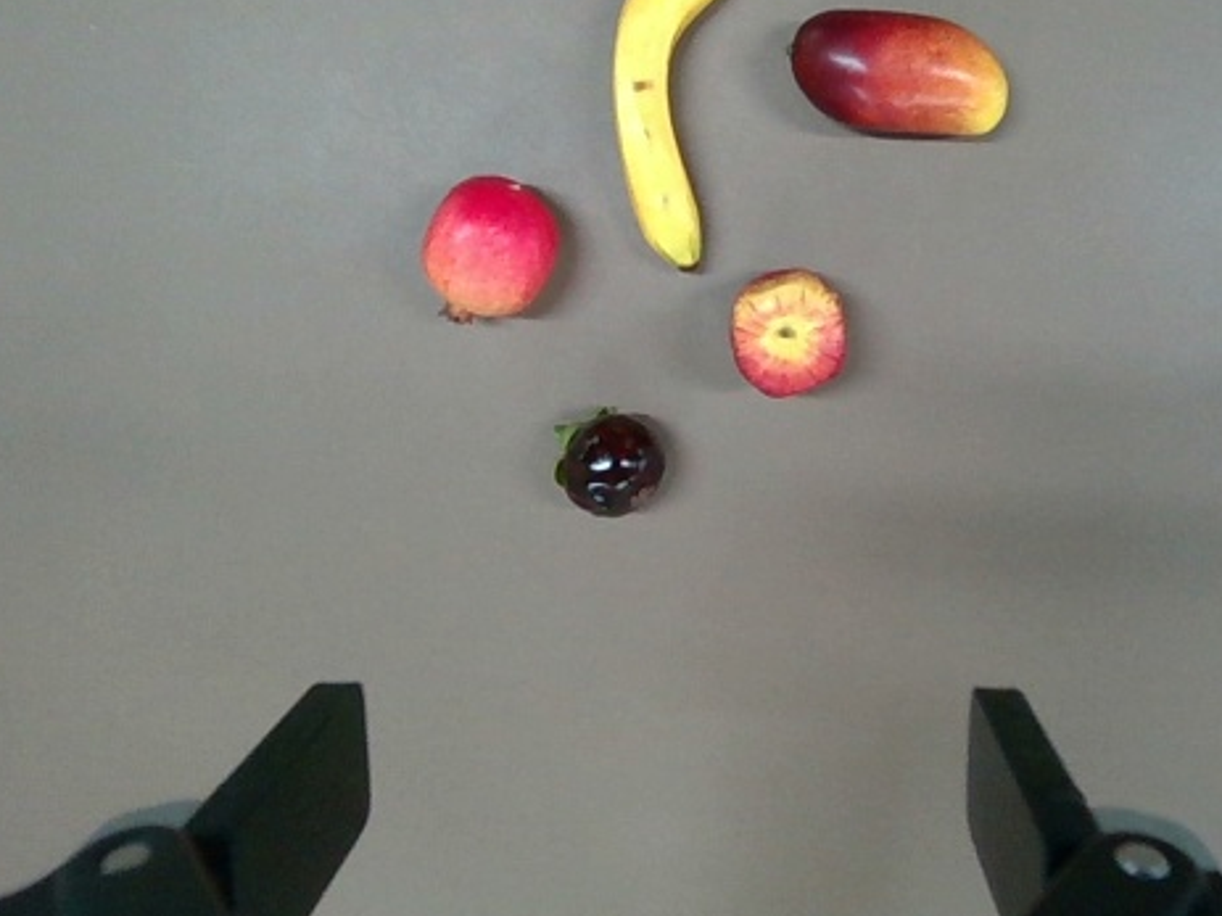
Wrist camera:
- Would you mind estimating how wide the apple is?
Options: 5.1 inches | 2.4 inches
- 2.4 inches
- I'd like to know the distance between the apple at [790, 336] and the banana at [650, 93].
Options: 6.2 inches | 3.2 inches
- 6.2 inches
